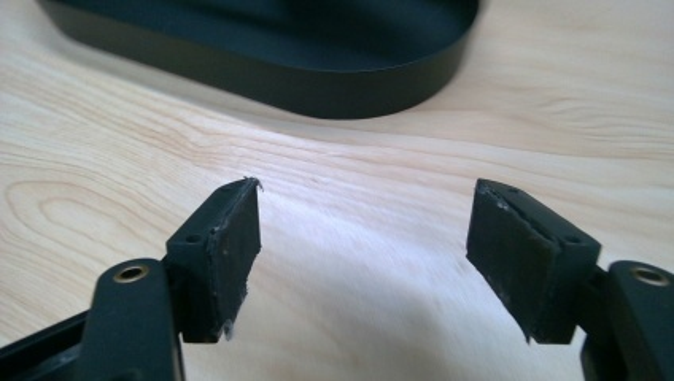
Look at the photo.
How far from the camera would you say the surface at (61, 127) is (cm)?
17.8
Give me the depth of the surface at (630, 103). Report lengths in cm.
17.8
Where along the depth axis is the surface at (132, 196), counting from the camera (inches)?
6.0
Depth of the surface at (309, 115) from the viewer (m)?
0.176
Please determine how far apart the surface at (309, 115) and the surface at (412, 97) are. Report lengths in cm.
5.3
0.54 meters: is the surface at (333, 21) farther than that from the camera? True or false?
false
